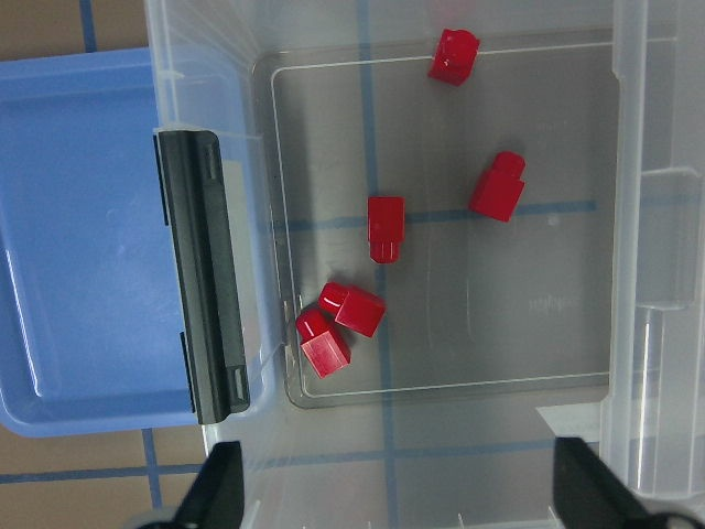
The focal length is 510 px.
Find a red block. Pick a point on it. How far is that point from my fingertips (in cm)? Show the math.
Where the fingertips would meet: pixel (395, 449), depth ≈ 16.0 cm
Red block: pixel (358, 309), depth ≈ 43.9 cm
Forward = object depth − fingertip depth = 43.9 − 16.0 = 27.9 cm
Right of the fingertips ≈ -1.0 cm
Down from the fingertips ≈ -2.1 cm
Total distance = √(forward² + right² + down²) = √(27.9² + (-1.0)² + (-2.1)²) = 28.0 cm
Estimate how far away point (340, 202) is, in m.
0.459
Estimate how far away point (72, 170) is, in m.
0.452
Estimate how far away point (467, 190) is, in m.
0.458
